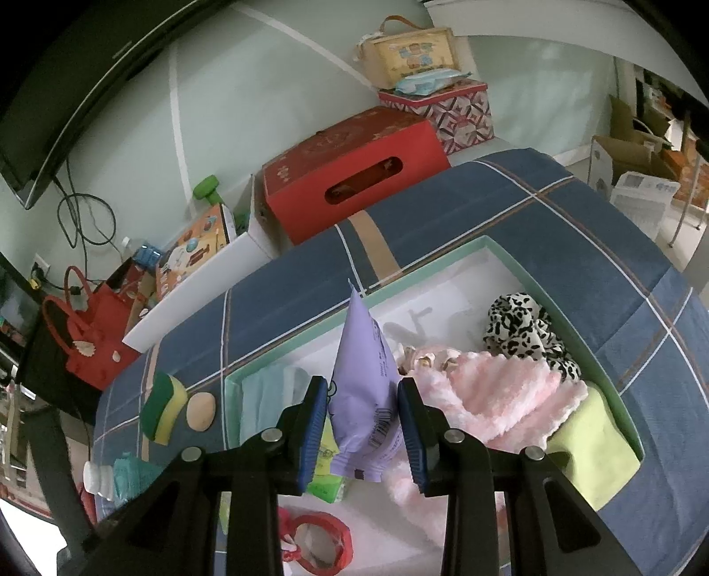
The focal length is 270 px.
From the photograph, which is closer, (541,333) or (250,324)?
(541,333)

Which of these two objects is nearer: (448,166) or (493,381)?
(493,381)

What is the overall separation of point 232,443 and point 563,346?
29.1 cm

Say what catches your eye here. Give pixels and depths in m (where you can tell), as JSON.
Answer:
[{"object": "spotted scarf", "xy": [527, 332], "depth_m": 0.155}, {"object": "pink fluffy cloth", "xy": [501, 390], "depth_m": 0.130}, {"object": "white tray", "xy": [485, 253], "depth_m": 0.231}, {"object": "lime cloth", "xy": [592, 448]}, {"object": "purple pouch", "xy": [364, 395], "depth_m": 0.112}]

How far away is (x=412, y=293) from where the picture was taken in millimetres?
251

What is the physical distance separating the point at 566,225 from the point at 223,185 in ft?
2.367

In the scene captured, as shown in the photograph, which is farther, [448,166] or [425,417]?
[448,166]

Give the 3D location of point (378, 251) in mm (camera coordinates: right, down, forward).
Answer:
(22, -71, 308)

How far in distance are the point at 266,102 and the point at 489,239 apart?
59.9 cm

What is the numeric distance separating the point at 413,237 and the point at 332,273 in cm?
10.4

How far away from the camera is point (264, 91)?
0.449 m

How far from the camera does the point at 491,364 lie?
0.153 meters

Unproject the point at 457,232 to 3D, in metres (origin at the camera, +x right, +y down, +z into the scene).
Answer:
(0.108, -0.088, 0.277)

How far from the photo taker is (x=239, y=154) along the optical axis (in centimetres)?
54.4

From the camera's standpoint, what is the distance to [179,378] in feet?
1.105

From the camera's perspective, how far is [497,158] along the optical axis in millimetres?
324

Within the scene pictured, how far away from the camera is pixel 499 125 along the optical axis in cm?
66.0

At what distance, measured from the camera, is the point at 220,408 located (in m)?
0.278
